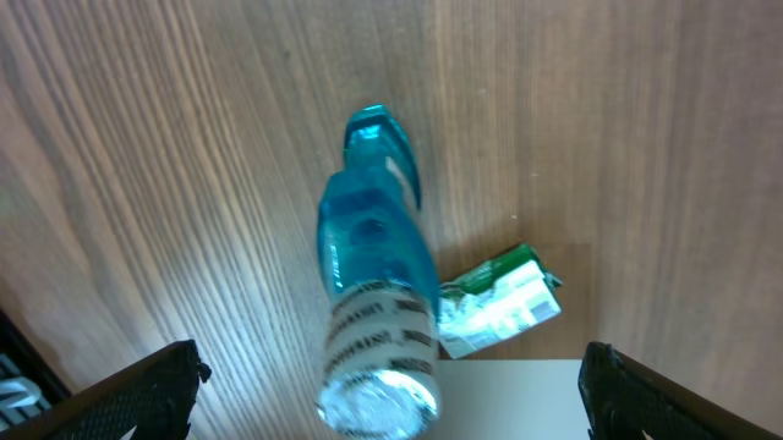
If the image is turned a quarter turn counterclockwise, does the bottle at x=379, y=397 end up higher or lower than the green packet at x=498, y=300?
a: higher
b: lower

b

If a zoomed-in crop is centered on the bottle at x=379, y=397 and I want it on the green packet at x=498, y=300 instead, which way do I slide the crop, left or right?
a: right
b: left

a

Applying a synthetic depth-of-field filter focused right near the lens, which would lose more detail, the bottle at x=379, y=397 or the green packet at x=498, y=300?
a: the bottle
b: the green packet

b

